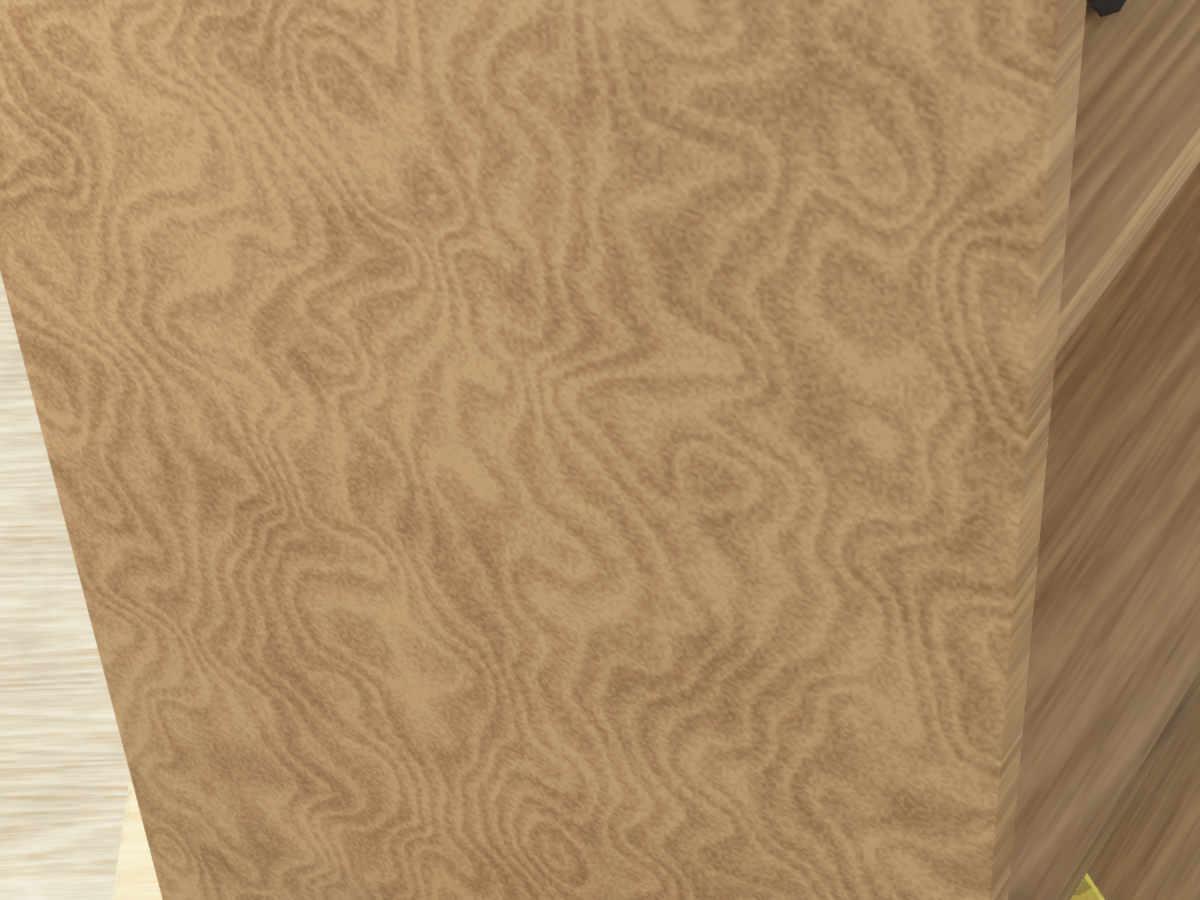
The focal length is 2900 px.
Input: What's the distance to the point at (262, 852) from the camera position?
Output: 68.3 cm.
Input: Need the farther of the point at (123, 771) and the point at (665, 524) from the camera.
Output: The point at (123, 771).
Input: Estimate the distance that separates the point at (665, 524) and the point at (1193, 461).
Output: 19.9 cm.
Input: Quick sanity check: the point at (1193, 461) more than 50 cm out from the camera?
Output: Yes.
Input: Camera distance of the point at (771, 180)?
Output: 44.2 cm.
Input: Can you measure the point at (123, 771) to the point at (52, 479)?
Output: 30.7 cm.
